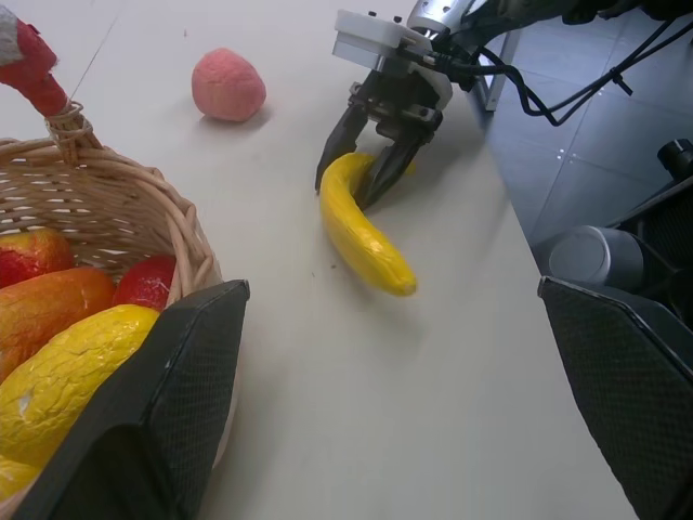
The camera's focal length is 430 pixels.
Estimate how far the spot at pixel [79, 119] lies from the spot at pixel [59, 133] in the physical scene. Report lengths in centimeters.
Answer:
1.2cm.
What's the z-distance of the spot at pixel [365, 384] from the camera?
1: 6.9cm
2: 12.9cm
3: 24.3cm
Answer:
3
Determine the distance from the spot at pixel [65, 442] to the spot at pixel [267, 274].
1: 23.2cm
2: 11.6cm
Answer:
1
